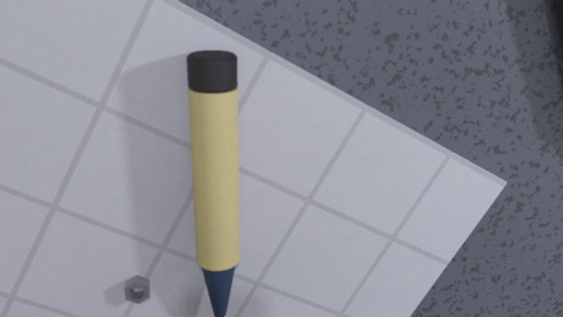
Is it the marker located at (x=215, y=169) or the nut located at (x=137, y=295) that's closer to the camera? The marker.
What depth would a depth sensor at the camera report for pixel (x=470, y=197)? 22.7 cm.
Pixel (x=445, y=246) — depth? 23.4 cm.
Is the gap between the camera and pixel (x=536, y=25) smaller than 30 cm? Yes.
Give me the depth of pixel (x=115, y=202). 19.9 cm.
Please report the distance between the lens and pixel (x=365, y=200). 21.8 cm.
